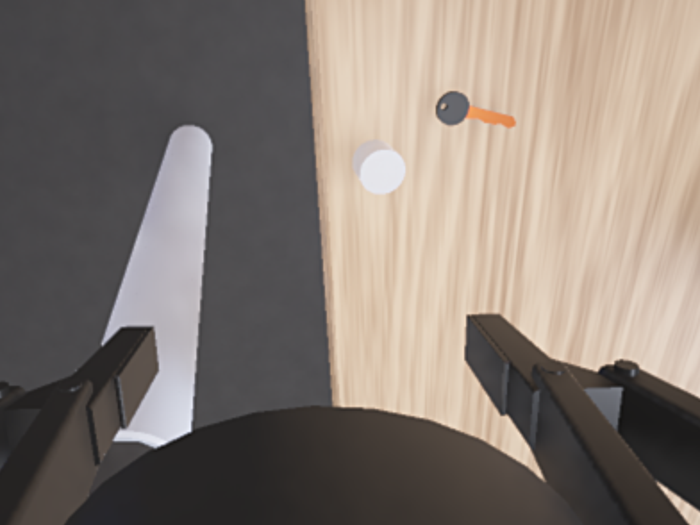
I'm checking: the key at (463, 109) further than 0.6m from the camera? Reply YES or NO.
NO
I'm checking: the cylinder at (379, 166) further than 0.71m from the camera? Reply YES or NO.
NO
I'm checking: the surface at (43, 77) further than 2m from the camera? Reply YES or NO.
NO
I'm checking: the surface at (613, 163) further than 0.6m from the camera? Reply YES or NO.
NO
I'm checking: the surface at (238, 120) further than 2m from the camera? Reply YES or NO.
NO
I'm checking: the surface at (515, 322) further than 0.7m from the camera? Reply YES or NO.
NO
